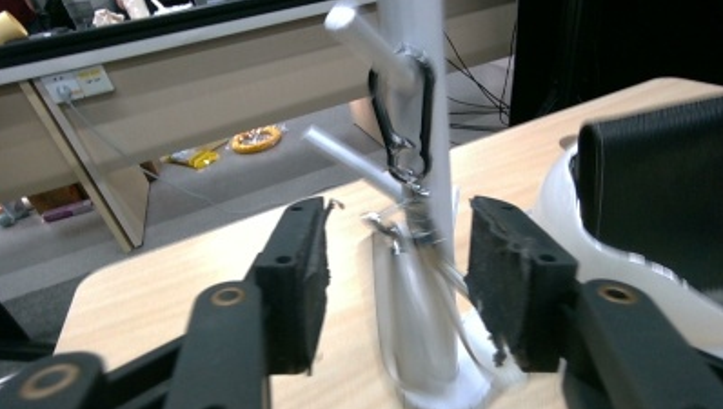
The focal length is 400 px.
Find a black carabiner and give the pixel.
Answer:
(402,119)

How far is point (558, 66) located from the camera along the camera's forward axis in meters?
1.261

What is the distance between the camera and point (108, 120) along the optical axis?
1.363 metres

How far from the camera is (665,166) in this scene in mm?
213

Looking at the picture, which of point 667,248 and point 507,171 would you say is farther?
point 507,171

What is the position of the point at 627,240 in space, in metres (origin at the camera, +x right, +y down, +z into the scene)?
(0.159, 0.022, 0.231)

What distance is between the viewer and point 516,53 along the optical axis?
4.183 feet

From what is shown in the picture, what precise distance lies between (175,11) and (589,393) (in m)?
1.431

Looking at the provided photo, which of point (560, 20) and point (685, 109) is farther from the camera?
point (560, 20)

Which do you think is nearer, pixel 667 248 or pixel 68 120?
pixel 667 248

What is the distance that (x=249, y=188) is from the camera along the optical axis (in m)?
2.056

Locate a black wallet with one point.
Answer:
[682, 195]

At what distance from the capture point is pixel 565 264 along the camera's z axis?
0.237ft

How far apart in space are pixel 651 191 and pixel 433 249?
0.138m

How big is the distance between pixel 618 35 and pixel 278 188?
152.6cm

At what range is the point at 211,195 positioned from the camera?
6.732ft

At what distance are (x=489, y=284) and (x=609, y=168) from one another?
0.167 metres

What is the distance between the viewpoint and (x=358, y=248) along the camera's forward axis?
0.365 metres

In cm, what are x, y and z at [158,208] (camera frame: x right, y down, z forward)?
(-103.3, 1.8, 202.6)
